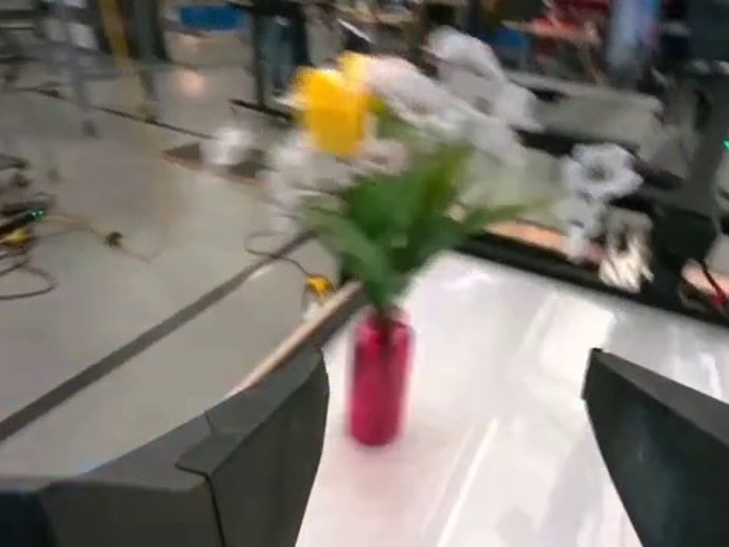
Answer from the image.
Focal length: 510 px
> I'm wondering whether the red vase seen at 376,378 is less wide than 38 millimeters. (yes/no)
no
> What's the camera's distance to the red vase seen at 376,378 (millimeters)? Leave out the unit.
428
